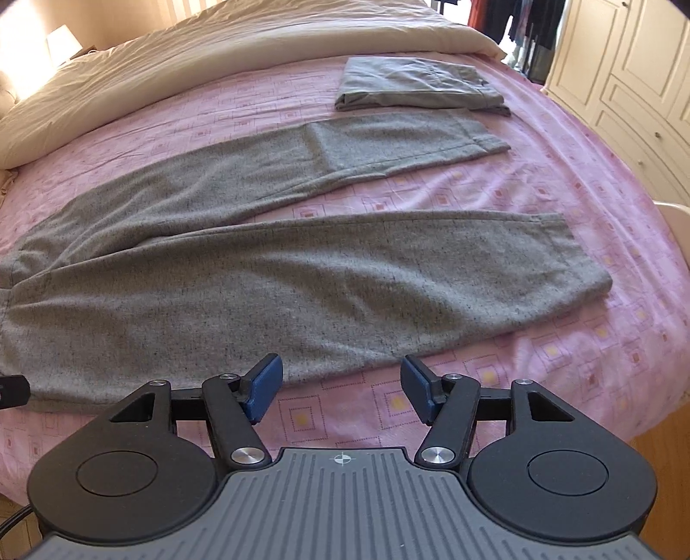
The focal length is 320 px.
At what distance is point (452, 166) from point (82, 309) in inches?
20.76

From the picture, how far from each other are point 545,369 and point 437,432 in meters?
0.253

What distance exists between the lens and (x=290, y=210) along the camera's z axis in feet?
1.236

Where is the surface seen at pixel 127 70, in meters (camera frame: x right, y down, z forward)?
(-0.714, -0.733, 0.703)

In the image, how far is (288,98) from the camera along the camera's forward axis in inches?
21.53

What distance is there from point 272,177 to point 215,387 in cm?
37.8

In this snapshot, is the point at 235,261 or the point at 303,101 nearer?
the point at 235,261

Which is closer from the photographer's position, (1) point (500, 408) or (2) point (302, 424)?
(1) point (500, 408)

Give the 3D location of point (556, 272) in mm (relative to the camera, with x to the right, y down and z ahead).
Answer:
(245, -18, 305)

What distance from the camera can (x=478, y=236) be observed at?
1.098ft

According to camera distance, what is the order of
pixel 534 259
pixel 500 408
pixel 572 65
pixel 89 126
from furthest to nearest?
pixel 572 65, pixel 89 126, pixel 534 259, pixel 500 408

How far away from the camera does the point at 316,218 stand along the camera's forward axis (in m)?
0.347

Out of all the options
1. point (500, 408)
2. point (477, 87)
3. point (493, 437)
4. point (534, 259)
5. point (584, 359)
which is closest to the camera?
point (500, 408)

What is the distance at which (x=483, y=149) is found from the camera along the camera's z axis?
16.72 inches

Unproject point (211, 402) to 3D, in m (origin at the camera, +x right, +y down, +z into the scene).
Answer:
(-0.035, 0.031, 0.078)

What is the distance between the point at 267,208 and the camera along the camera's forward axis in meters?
0.374

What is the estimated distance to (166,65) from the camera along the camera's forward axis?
2.047 ft

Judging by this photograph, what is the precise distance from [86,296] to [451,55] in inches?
39.54

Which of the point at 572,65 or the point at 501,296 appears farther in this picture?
the point at 572,65

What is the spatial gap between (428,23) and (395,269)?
86.1 cm

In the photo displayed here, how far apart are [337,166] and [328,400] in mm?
296

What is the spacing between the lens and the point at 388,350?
0.904ft

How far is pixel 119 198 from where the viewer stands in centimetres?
41.6
